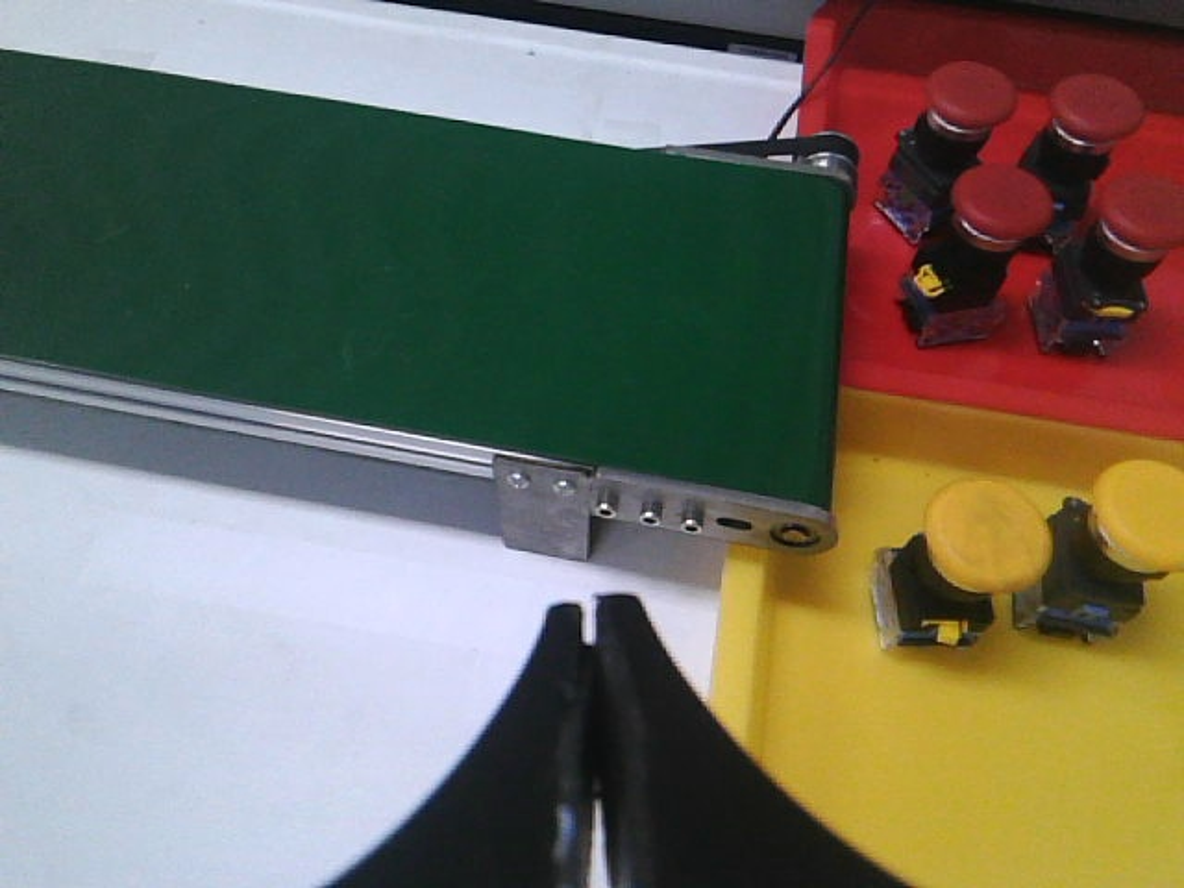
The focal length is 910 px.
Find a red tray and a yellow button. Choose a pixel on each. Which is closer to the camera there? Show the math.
Red tray: pixel (870, 97), depth ≈ 49.8 cm
Yellow button: pixel (988, 537), depth ≈ 27.7 cm
Depths: 27.7 < 49.8
Answer: yellow button
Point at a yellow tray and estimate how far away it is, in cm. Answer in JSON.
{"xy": [1012, 759], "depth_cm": 31.7}
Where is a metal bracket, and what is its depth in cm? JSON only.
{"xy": [544, 498], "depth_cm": 31.3}
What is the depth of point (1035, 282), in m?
0.429
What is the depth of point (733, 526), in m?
0.301
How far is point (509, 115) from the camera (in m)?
0.485
